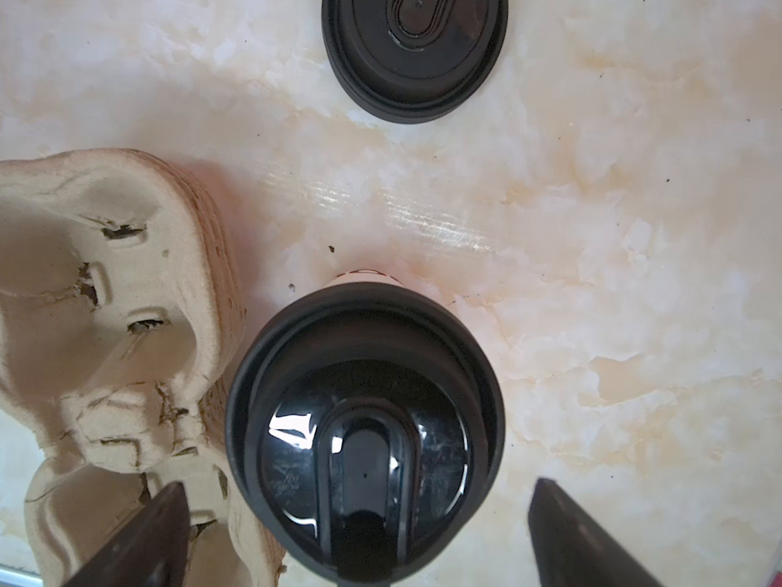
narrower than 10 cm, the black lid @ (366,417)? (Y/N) Y
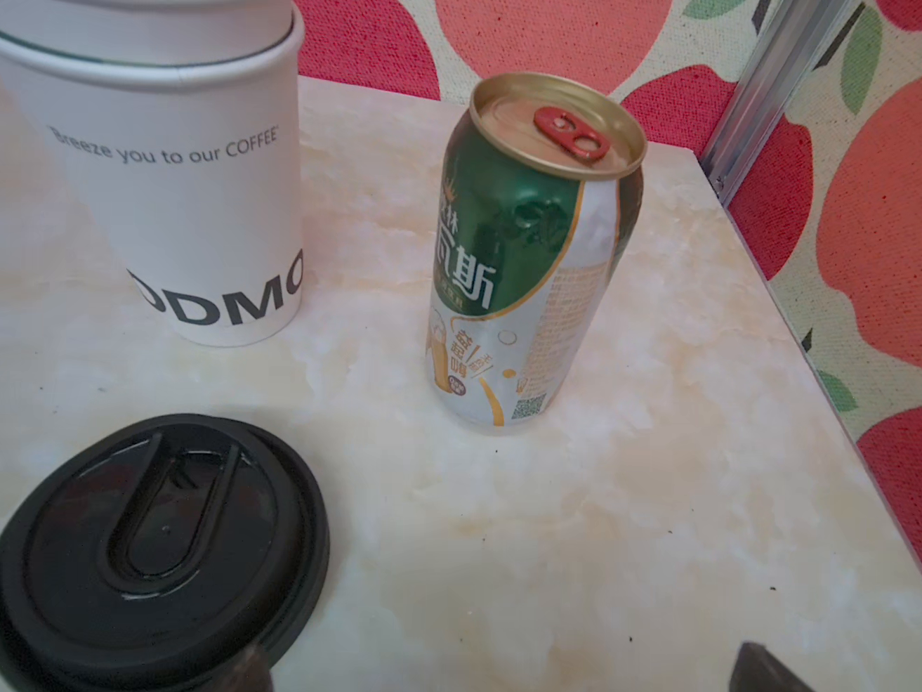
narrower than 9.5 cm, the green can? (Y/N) Y
